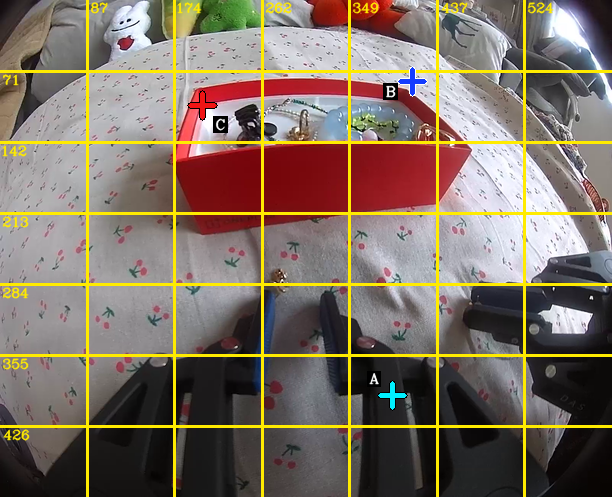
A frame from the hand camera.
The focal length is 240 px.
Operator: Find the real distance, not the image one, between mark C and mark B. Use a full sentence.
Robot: Mark C and mark B sit about 38.0 cm from each other.
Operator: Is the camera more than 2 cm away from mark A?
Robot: Yes
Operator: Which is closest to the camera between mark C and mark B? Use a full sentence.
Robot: For mark C versus mark B, closer to the camera is mark C.
